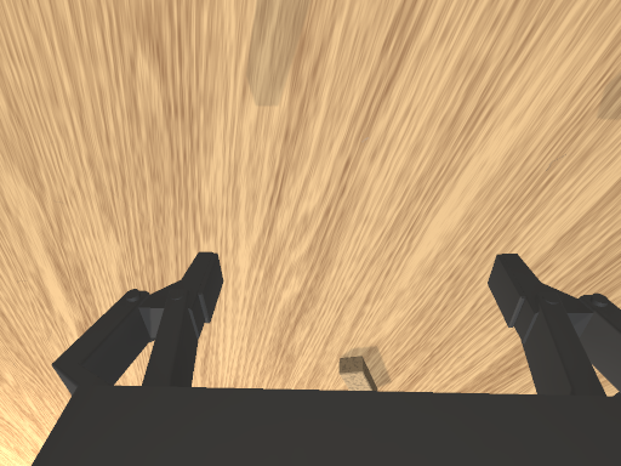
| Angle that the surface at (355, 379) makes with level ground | 1 deg |
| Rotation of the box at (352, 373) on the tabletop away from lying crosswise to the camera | 72 deg |
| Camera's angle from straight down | 46 deg |
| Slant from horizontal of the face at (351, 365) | 89 deg |
